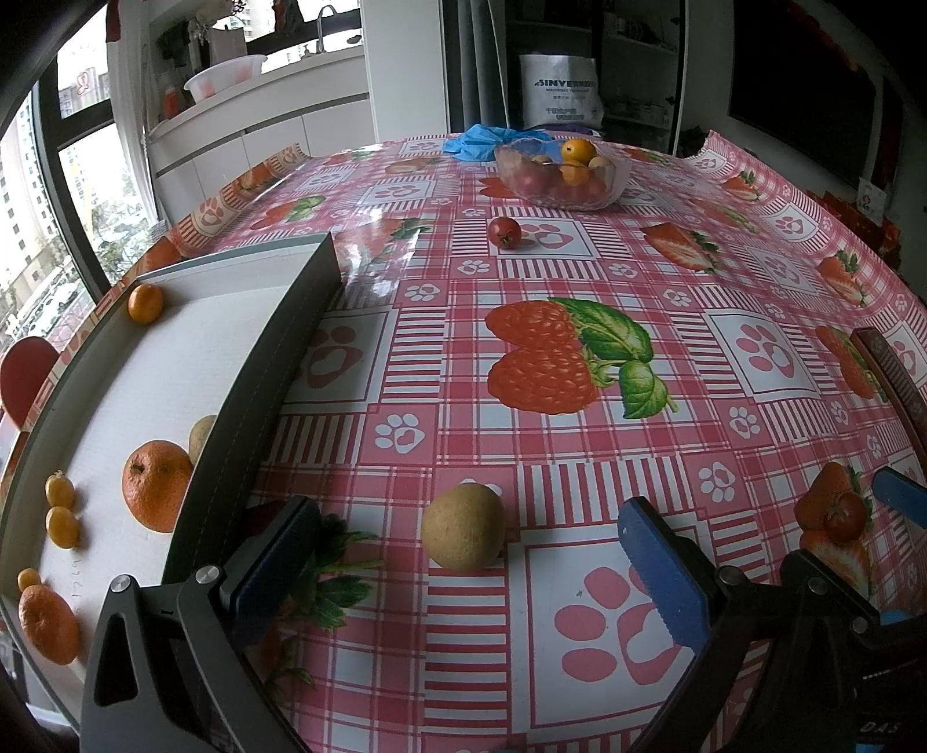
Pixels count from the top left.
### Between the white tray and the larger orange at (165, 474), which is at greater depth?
the white tray

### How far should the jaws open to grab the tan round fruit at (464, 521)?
1.0 inches

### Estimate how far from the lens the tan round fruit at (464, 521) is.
3.7 inches

